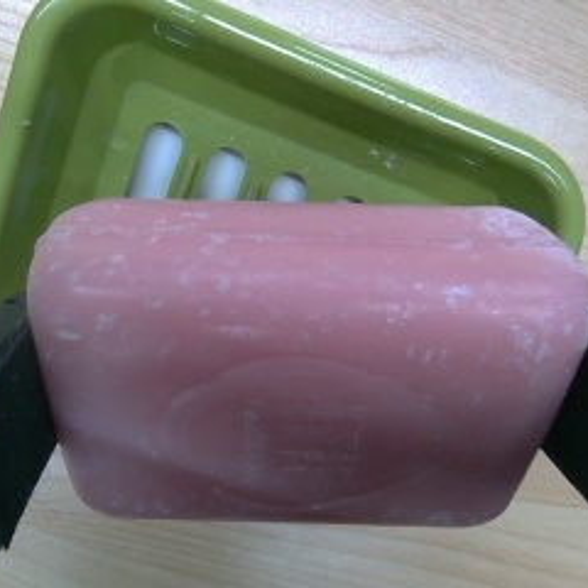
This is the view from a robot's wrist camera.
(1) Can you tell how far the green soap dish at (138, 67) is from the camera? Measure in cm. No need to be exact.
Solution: 13 centimeters
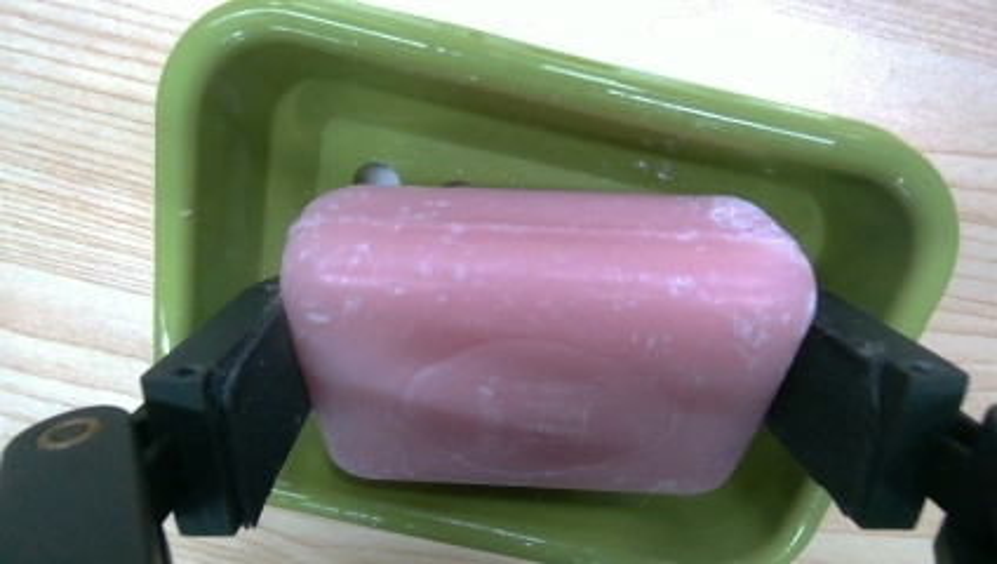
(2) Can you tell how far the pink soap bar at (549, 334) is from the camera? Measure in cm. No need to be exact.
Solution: 7 centimeters
